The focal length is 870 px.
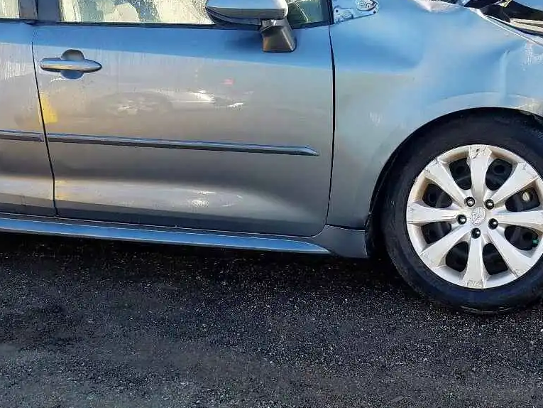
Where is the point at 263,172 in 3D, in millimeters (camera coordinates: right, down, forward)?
(-33, -127, 3549)

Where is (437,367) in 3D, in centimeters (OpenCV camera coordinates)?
(59, 58, 310)

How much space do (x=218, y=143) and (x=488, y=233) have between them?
44.1 inches

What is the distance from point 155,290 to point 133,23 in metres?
1.16

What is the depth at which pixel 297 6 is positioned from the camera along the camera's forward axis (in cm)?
350

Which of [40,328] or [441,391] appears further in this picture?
[40,328]

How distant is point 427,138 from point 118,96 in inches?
50.4

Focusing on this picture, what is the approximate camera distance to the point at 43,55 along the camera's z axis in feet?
12.3

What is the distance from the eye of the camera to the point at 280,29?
340cm

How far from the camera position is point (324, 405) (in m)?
2.89

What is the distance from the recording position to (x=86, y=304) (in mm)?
3787

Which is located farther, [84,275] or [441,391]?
[84,275]

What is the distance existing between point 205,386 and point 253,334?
1.43 feet

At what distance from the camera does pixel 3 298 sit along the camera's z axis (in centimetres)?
391

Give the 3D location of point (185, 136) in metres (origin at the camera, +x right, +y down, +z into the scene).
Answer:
(-0.36, -0.28, 3.60)

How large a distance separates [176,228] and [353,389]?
3.85ft

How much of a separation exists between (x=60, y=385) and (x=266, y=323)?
0.87m

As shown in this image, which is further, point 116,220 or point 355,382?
point 116,220

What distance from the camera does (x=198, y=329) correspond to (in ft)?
11.5

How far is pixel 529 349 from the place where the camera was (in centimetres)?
319

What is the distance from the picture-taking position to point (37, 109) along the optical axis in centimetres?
378
